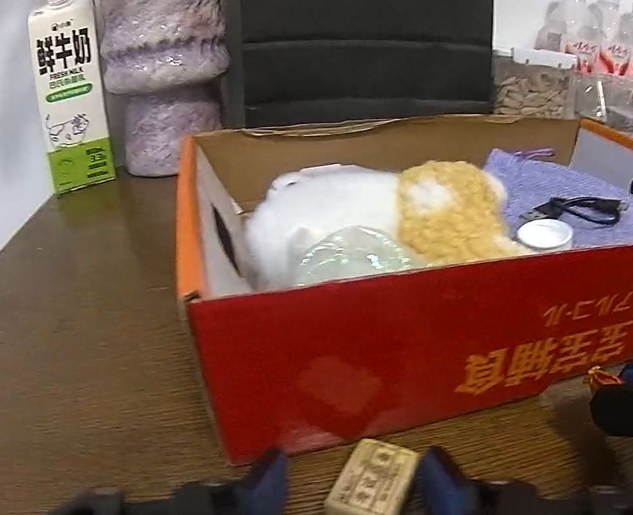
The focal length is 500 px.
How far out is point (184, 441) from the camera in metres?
0.183

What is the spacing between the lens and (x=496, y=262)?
0.483ft

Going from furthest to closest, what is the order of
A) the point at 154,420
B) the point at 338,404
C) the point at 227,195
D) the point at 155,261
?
the point at 227,195 > the point at 155,261 > the point at 154,420 > the point at 338,404

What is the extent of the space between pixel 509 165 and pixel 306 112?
0.803 feet

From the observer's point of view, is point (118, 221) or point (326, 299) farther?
point (118, 221)

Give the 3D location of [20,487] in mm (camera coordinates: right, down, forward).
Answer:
(-124, 87, 160)

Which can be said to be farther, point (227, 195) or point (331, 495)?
point (227, 195)

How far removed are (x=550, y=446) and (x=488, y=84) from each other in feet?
1.408

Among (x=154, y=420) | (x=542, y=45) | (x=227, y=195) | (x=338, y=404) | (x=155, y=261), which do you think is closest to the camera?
(x=338, y=404)

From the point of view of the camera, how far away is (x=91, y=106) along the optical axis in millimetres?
483

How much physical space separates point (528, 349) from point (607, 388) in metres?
0.034

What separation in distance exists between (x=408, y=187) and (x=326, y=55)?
1.018 feet

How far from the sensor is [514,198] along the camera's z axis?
0.293m

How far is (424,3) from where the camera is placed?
45.5cm

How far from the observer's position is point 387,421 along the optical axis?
172 mm

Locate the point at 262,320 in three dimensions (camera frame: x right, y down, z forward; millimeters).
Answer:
(-15, 18, 140)

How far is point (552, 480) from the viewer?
0.493 feet

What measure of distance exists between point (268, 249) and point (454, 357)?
0.292 feet

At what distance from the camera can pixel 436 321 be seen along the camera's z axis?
0.154m

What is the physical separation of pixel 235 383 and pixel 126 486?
0.067m

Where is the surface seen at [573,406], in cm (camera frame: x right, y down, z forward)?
(10.8, 6.0, 18.2)

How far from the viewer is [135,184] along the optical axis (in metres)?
0.497

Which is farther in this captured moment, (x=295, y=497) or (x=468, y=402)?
(x=468, y=402)
